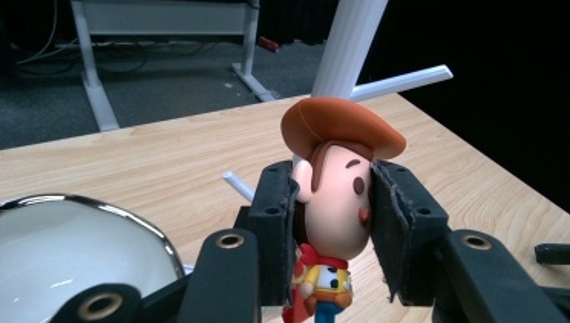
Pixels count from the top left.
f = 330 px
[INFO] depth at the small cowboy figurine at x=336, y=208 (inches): 3.7
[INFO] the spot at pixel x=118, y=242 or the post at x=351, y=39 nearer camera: post at x=351, y=39
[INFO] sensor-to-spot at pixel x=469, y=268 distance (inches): 2.3
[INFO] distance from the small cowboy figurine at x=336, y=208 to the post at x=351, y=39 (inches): 3.4
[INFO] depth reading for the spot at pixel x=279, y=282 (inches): 3.1
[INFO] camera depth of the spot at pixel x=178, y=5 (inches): 60.9
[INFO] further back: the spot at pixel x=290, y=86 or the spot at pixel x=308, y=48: spot at pixel x=308, y=48
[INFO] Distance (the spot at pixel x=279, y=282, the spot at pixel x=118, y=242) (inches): 7.0
